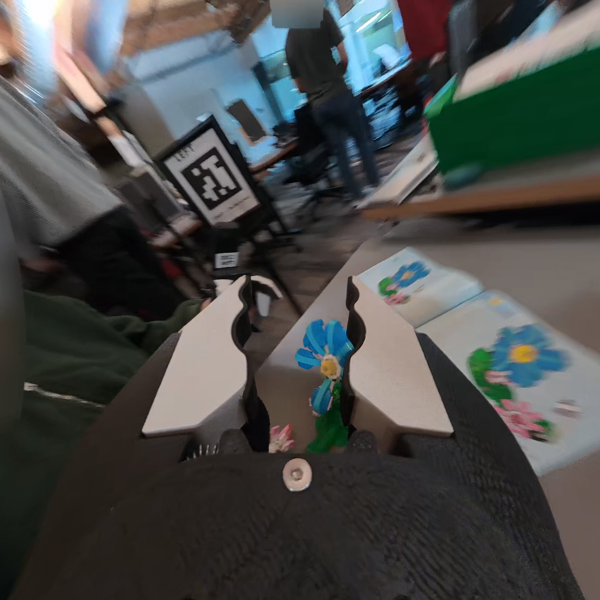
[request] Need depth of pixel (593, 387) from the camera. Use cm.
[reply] Around 24.1 cm.
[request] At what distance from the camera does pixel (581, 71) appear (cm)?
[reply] Around 32.7 cm.
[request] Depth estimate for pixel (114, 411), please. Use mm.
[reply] Around 67 mm.
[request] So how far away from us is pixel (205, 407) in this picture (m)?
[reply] Around 0.067 m.
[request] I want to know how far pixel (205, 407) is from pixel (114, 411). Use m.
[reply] Around 0.024 m.
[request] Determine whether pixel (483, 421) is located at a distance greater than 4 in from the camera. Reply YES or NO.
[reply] NO.
